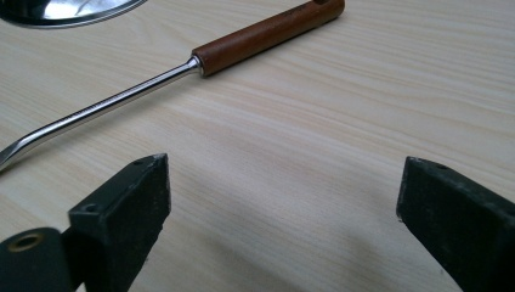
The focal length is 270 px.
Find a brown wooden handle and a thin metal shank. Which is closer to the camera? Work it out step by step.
Brown wooden handle: at (247, 41), depth ≈ 17.0 cm
Thin metal shank: at (54, 129), depth ≈ 13.8 cm
Depths: 13.8 < 17.0
Answer: thin metal shank
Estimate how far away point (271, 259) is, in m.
0.108
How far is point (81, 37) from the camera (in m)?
0.199
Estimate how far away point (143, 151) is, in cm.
13.9
